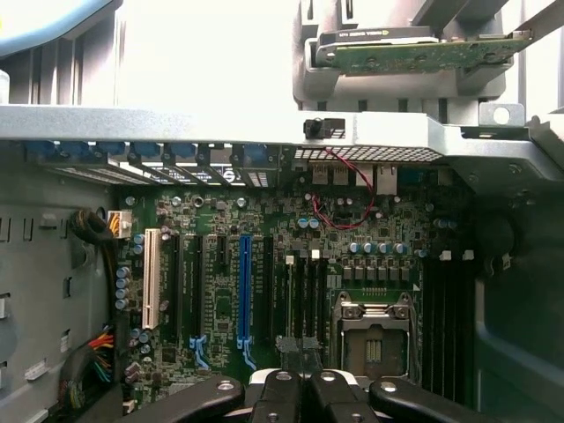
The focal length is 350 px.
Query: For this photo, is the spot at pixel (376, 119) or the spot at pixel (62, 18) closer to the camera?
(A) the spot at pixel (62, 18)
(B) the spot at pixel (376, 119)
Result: B
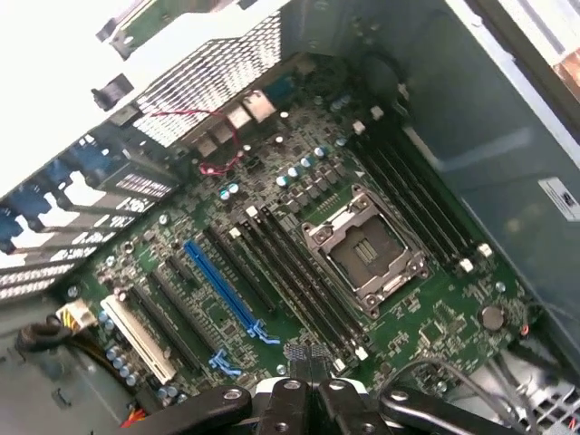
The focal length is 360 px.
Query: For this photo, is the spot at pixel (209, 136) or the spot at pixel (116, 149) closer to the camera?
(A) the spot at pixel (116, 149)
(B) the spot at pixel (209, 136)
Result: A
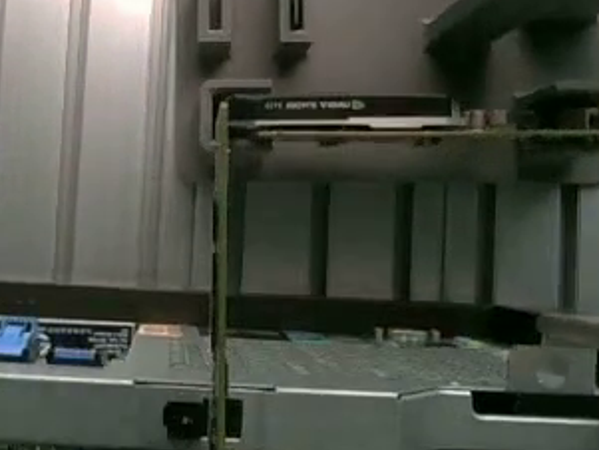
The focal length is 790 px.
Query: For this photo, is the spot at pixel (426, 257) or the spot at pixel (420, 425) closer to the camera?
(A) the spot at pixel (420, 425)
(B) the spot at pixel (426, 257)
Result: A
